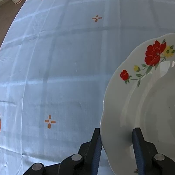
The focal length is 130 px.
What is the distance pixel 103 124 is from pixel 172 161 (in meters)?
0.063

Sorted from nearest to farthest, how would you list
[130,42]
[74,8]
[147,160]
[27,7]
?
[147,160]
[130,42]
[74,8]
[27,7]

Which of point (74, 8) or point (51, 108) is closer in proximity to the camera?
point (51, 108)

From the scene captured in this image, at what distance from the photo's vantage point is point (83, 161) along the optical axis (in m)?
0.073

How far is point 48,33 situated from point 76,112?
0.188 meters

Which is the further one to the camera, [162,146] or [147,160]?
[162,146]

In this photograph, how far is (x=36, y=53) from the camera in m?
0.263

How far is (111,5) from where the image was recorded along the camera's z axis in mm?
259

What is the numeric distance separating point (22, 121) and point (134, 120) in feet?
0.651

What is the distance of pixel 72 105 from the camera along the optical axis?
0.675ft

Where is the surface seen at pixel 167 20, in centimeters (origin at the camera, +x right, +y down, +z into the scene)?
(15.7, -14.5, 21.4)

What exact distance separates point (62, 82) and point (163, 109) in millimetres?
162

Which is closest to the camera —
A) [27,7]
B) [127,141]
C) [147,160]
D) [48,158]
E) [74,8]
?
[147,160]

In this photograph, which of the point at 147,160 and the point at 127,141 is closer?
the point at 147,160

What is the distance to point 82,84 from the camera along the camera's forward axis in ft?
0.697

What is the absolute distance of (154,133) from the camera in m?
0.120

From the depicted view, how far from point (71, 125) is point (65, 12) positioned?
25.9cm

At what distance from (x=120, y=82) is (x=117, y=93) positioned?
0.010m

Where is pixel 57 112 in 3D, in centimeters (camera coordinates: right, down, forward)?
(-4.9, 4.0, 20.9)

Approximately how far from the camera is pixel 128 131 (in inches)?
4.56

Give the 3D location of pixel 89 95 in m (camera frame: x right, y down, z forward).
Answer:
(0.003, 0.011, 0.204)

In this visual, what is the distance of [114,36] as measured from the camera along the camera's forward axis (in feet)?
0.748

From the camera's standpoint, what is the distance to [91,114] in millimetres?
194
